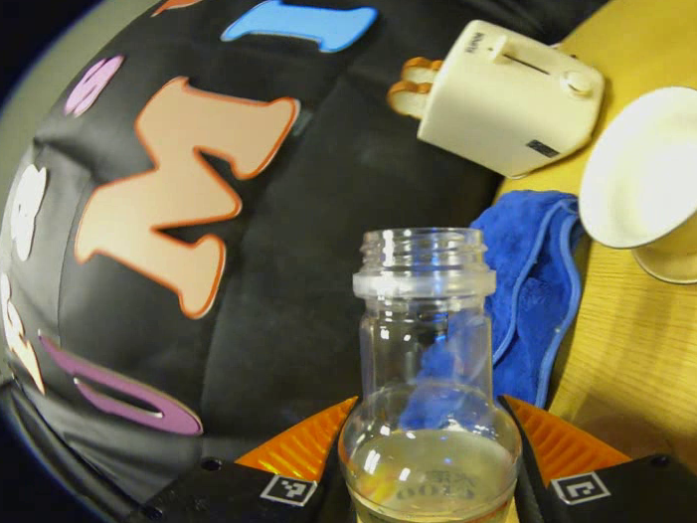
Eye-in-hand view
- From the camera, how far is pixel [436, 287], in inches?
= 2.9
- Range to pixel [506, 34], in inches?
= 7.4
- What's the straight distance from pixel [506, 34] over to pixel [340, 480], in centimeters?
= 35.2
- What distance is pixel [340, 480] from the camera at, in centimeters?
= 7.5
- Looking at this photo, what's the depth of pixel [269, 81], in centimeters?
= 40.8
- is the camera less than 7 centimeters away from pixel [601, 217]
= No
